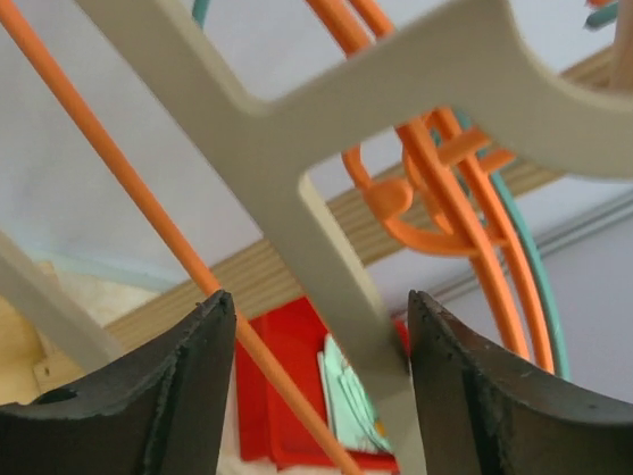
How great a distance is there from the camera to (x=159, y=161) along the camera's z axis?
0.53m

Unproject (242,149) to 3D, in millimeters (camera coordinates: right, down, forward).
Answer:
(-16, -19, 109)

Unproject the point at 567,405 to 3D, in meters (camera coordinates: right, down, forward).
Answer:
(0.034, 0.023, 0.066)

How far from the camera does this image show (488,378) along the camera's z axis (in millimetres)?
81

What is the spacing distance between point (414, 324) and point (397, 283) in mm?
816

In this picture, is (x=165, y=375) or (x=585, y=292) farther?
(x=585, y=292)

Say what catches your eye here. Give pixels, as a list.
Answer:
- beige hanger (332, 250)

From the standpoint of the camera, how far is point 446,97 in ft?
0.32

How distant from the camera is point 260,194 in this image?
0.375ft

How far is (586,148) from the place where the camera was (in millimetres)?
96

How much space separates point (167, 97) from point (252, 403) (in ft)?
1.98

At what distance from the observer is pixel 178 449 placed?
0.289 ft

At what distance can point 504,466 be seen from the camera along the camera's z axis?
6.8 cm

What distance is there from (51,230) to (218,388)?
21.14 inches

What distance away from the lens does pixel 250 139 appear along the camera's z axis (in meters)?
0.11

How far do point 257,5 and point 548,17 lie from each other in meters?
0.30

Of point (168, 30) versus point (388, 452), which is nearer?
point (168, 30)

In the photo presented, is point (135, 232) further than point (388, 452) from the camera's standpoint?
No
